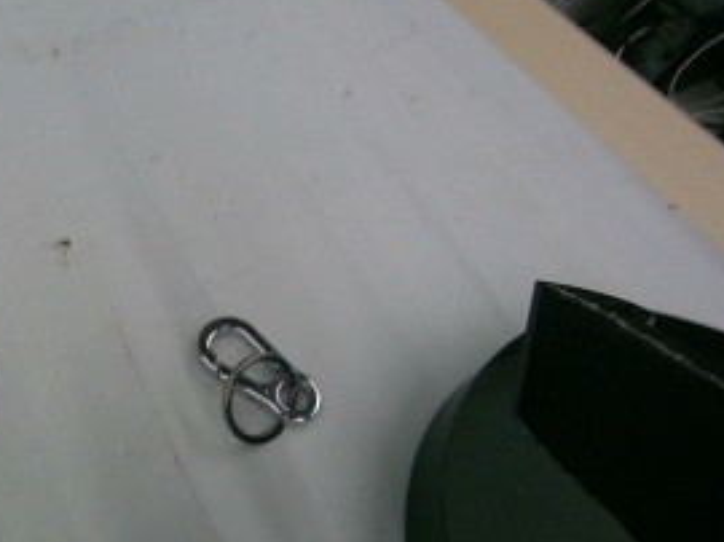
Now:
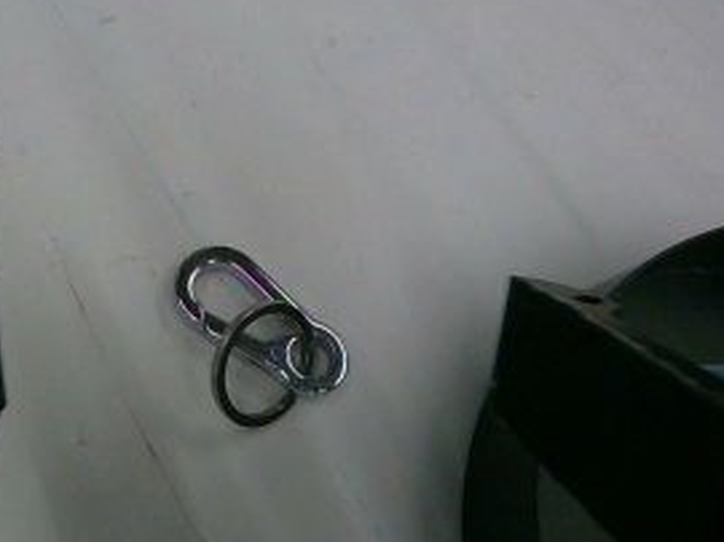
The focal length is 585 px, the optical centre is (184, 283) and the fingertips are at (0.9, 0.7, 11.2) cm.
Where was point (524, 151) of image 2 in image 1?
[455, 257]
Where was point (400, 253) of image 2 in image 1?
[362, 326]
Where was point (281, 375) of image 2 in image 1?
[273, 409]
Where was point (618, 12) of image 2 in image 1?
[529, 161]
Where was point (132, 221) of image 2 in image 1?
[169, 297]
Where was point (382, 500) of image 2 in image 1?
[345, 503]
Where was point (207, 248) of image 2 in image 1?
[222, 318]
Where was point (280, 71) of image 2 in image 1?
[278, 196]
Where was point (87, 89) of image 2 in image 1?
[139, 205]
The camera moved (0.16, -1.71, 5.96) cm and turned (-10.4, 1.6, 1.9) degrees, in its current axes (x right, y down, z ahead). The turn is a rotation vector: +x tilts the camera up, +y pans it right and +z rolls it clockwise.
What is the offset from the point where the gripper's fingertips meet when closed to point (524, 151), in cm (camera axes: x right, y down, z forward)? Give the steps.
Same point in image 1: (455, 257)
Lens distortion: small
With the camera's turn undone = (455, 257) rotated by (10.4, -1.6, -1.9) degrees = (439, 141)
Parallax in x = 439 - 524 = -85 px
Pixels from centre = 439 - 184 = 255 px
Depth = (focal length * move right - pixels from centre * move ahead) / parallax = (585 * 0.16 - 255 * 5.96) / (-85) = (93.6 - 1519.8) / (-85) = -1426.2 / (-85) = 16.8 cm
Right of the camera = (x - centre x) * depth / focal length = (524 - 184) * 16.8 / 585 = 9.8 cm
Down from the camera = (y - centre y) * depth / focal length = (151 - 283) * 16.8 / 585 = -3.8 cm
Offset = (right, down, depth) - fingertips = (9.8, -3.8, 16.8) - (0.9, 0.7, 11.2) = (8.9, -4.5, 5.6) cm
Between the fingers? no
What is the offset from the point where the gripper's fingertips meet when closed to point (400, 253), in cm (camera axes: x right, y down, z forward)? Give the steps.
Same point in image 1: (362, 326)
Lens distortion: small
With the camera's turn undone = (362, 326) rotated by (10.4, -1.6, -1.9) degrees = (345, 214)
Parallax in x = 345 - 400 = -55 px
Pixels from centre = 345 - 184 = 161 px
Depth = (focal length * move right - pixels from centre * move ahead) / parallax = (585 * 0.16 - 161 * 5.96) / (-55) = (93.6 - 959.56) / (-55) = -865.96 / (-55) = 15.7 cm
Right of the camera = (x - centre x) * depth / focal length = (400 - 184) * 15.7 / 585 = 5.8 cm
Down from the camera = (y - centre y) * depth / focal length = (253 - 283) * 15.7 / 585 = -0.8 cm
Offset = (right, down, depth) - fingertips = (5.8, -0.8, 15.7) - (0.9, 0.7, 11.2) = (4.9, -1.5, 4.5) cm
Between the fingers? no
